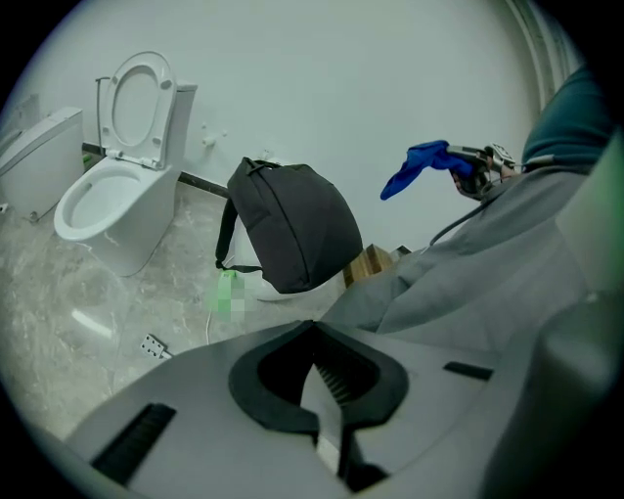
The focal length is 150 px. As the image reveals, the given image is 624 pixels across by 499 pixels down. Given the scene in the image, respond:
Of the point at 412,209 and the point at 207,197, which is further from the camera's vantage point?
the point at 412,209

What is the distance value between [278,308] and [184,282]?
1.631ft

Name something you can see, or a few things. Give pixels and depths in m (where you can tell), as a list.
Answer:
- marble floor [175,292]: 0.515 m
- grey sleeve [440,284]

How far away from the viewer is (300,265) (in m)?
0.291

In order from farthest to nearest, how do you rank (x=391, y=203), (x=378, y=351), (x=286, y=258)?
(x=391, y=203)
(x=286, y=258)
(x=378, y=351)

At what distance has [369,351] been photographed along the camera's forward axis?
0.213ft

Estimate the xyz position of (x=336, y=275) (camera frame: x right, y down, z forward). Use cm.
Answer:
(20.3, 21.1, 118.4)

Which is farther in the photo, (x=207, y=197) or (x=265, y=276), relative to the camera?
(x=207, y=197)

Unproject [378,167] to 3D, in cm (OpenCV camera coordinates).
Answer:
(45.8, -55.6, 88.5)

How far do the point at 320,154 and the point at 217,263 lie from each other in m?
0.840

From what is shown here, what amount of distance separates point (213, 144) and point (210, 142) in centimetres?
4.4

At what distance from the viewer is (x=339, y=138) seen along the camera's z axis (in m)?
0.744

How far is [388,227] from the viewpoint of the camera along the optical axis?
1.320 metres

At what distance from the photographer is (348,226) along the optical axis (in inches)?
15.69

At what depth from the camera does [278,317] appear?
735 millimetres

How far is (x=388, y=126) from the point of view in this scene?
67.2 centimetres

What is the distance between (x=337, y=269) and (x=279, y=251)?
0.152 metres

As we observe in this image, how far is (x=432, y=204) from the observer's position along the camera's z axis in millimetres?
1108
